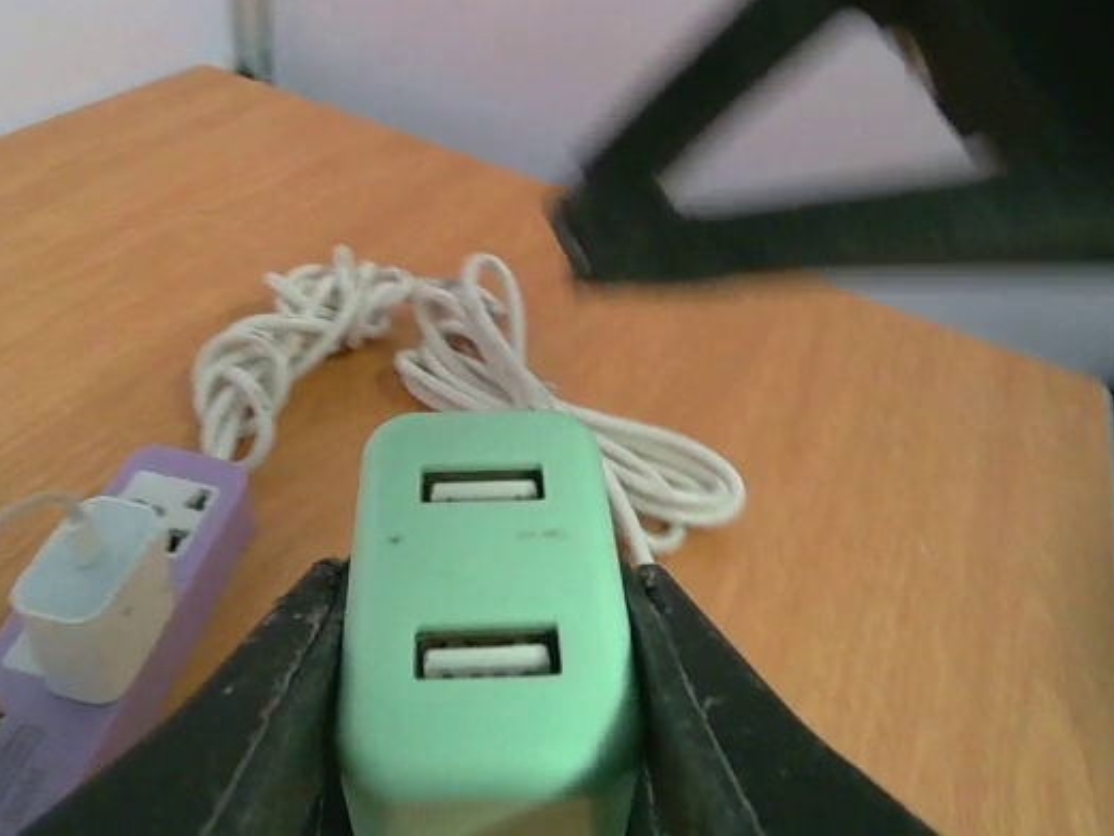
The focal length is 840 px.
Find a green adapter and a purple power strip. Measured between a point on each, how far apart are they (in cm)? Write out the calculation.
Green adapter: pixel (486, 706), depth ≈ 6.7 cm
Purple power strip: pixel (50, 740), depth ≈ 23.5 cm
Gap across the image ≈ 15.2 cm
Depth gap = 23.5 − 6.7 = 16.8 cm
Distance = √(gap across the image² + depth gap²) = √(15.2² + 16.8²) = 22.7 cm
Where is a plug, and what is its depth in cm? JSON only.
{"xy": [93, 599], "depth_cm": 22.5}
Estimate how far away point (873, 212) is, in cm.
10.2
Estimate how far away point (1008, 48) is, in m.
0.106
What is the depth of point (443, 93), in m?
0.680
